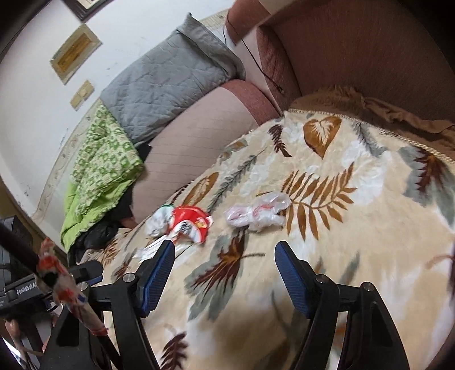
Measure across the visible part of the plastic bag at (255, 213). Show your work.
Real size ≈ 9.4 cm
Edges: (226, 221), (288, 206)
Apparent size = √((288 − 226)² + (221 − 206)²) = 64 px
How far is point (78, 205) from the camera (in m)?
0.63
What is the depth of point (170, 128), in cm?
61.9
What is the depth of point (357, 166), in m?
0.21
